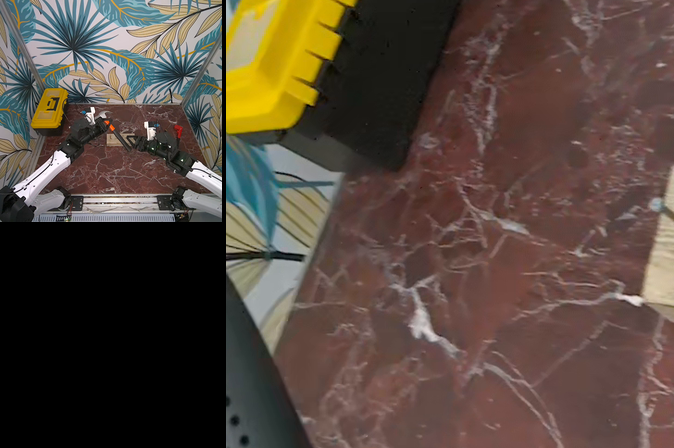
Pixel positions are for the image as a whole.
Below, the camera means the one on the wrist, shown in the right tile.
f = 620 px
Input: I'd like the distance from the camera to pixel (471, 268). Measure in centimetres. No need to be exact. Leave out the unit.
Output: 52
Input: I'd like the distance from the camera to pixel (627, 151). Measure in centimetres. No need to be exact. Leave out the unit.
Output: 45
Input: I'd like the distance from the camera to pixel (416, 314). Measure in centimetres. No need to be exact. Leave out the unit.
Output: 55
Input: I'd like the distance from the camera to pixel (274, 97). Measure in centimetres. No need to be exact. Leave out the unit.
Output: 54
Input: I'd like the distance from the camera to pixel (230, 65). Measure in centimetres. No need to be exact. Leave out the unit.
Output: 60
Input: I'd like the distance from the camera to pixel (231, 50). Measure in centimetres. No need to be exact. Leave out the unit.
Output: 62
